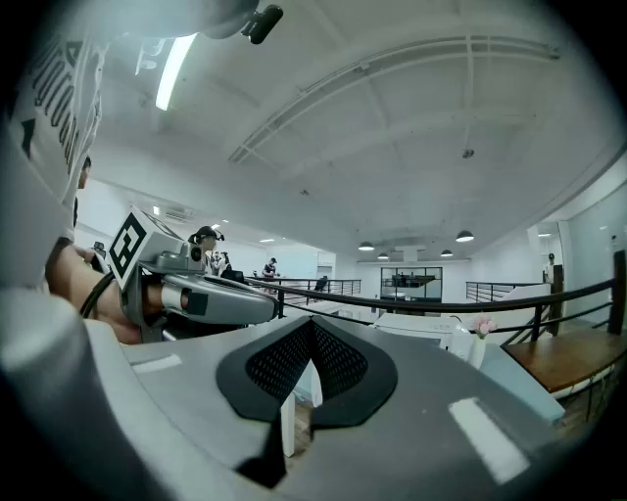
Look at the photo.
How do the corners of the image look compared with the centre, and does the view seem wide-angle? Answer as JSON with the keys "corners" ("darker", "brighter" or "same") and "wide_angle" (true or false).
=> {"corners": "darker", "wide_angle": true}
Distance of pixel (353, 174) from camera < 5 meters?
=> Yes.
Between pixel (279, 150) and the spot seen at (416, 325), which is at greater depth?
=> Pixel (279, 150).
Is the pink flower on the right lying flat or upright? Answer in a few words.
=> Upright
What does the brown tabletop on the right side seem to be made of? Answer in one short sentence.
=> It seems to be made of wood.
